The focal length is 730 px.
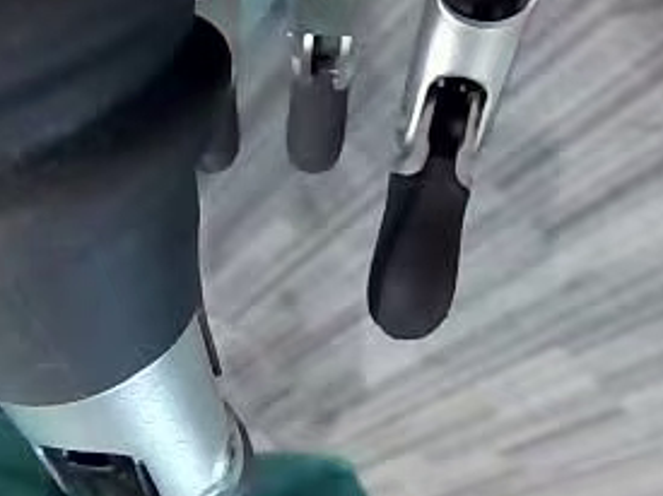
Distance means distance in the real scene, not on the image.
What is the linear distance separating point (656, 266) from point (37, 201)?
2.451ft

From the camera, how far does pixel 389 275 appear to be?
0.504 feet

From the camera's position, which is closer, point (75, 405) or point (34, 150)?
point (34, 150)

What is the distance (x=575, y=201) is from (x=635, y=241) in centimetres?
6.7

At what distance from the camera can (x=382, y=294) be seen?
0.156m

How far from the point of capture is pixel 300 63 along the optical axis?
0.160 metres

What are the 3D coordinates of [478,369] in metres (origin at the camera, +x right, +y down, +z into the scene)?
(0.169, 0.143, 0.887)

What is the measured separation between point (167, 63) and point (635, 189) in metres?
0.690

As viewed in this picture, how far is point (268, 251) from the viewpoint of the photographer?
0.893 meters

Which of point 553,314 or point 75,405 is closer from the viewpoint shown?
point 75,405

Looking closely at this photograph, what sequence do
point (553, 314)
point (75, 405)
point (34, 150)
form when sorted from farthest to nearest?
1. point (553, 314)
2. point (75, 405)
3. point (34, 150)

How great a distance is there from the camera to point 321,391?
1013 mm

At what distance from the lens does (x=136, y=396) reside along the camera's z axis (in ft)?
0.249

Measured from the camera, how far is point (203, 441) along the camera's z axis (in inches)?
3.53

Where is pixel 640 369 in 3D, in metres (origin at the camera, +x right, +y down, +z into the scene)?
(0.315, 0.127, 0.806)

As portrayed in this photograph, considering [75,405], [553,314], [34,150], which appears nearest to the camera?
[34,150]

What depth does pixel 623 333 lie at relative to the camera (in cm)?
78.8

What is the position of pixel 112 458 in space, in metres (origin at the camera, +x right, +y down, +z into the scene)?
(-0.026, 0.025, 0.084)

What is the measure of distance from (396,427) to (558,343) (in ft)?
0.892

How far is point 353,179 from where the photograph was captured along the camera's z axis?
31.14 inches

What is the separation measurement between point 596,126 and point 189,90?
656 millimetres

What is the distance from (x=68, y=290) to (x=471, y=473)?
1.007 m
